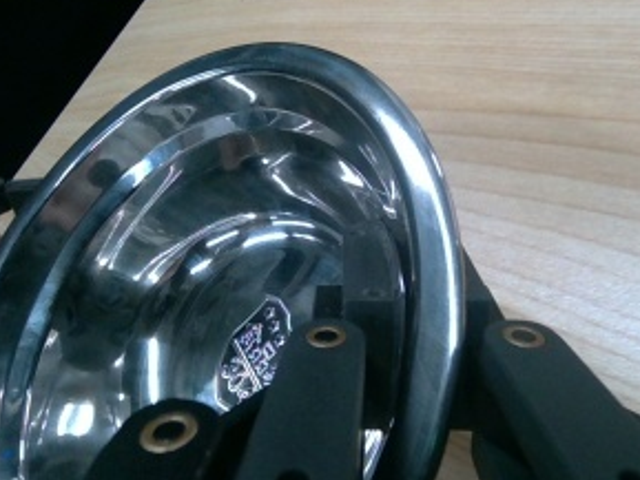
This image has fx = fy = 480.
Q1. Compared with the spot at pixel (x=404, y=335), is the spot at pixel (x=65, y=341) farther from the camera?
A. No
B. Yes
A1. B.

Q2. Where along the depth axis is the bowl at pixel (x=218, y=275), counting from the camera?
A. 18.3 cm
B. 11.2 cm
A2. A.

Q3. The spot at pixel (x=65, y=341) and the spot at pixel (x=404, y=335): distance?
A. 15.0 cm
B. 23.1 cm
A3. A.

